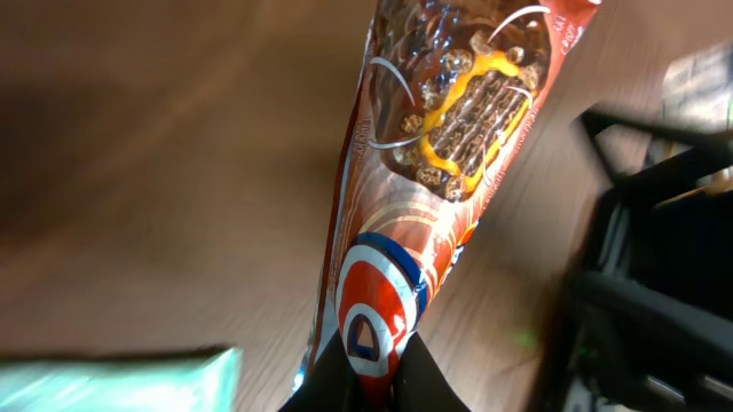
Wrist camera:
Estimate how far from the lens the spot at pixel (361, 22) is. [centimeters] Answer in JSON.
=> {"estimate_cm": 31.5}
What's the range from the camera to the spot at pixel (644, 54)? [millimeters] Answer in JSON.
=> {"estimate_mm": 554}
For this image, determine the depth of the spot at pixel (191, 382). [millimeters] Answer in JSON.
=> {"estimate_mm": 213}
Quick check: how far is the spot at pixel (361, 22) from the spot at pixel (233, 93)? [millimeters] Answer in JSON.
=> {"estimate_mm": 132}
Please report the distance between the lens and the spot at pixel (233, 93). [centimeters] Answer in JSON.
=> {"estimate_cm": 25.4}
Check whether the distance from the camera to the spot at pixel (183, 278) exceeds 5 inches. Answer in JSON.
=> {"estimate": true}
